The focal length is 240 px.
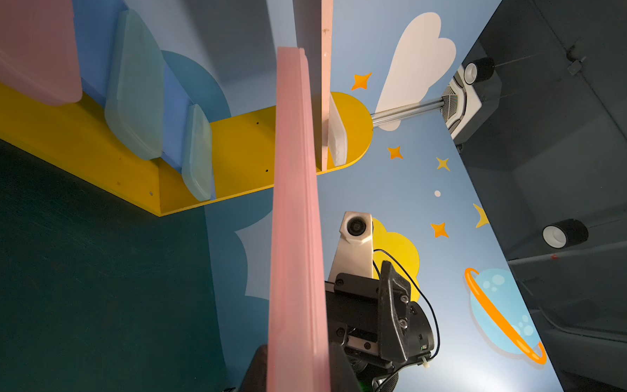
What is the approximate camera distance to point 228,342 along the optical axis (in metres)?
0.695

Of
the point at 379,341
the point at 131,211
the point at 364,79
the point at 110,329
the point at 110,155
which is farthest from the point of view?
the point at 364,79

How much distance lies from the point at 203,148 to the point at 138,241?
215 millimetres

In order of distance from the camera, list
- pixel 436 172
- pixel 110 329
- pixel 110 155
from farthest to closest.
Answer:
1. pixel 436 172
2. pixel 110 155
3. pixel 110 329

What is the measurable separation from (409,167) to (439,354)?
57.9 centimetres

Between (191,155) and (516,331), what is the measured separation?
0.994m

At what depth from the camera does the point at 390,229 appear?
0.819 metres

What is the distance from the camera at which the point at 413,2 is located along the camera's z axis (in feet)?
1.941

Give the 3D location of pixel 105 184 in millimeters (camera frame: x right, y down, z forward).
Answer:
(-360, -18, 395)

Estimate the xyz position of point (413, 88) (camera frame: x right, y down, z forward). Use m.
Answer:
(0.346, -0.342, 0.861)

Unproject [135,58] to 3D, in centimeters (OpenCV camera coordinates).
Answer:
(-23.3, -16.7, 31.3)

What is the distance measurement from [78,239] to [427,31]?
863 mm

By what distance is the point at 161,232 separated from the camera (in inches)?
20.95

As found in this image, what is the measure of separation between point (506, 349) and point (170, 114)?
1.043 meters

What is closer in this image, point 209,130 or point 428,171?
point 209,130

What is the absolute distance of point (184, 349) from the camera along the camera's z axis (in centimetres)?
50.7

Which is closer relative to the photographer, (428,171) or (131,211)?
(131,211)

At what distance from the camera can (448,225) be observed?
81.8 cm

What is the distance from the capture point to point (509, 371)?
2.221ft

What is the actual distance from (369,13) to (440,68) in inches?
14.04

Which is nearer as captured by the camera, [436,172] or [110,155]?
[110,155]

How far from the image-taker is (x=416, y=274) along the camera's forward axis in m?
0.770

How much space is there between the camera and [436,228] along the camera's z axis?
2.682 ft
